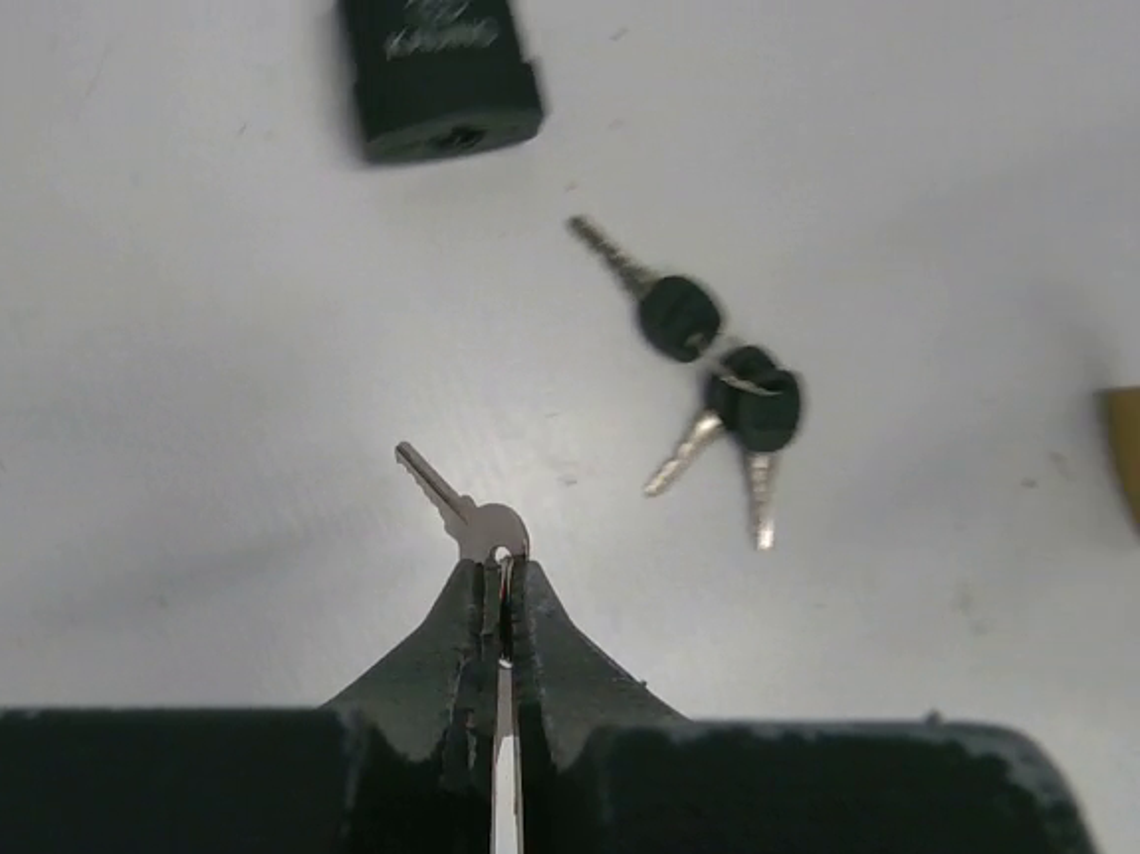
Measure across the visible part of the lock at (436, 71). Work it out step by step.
Real span: about 5.0 cm
Opposite edges: (356, 85), (522, 57)
Span in pixels = sqrt((522 - 356)^2 + (85 - 57)^2) = 168 px
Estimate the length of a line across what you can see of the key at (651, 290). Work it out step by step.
Real span: about 6.2 cm
Opposite edges: (577, 216), (707, 346)
Span in pixels = sqrt((707 - 577)^2 + (346 - 216)^2) = 184 px
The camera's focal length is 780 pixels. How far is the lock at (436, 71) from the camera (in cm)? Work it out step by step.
Distance = focal length * real span / span in pixels = 780 * 5.0 / 168 = 23.2 cm
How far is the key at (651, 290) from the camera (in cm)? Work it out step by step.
Distance = focal length * real span / span in pixels = 780 * 6.2 / 184 = 26.3 cm
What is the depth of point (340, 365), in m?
0.244
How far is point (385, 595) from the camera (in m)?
0.248
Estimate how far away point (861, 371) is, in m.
0.283
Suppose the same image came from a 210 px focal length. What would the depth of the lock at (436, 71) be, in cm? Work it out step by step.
Distance = focal length * real span / span in pixels = 210 * 5.0 / 168 = 6.2 cm
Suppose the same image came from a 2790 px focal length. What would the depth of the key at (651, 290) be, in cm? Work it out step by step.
Distance = focal length * real span / span in pixels = 2790 * 6.2 / 184 = 94.0 cm
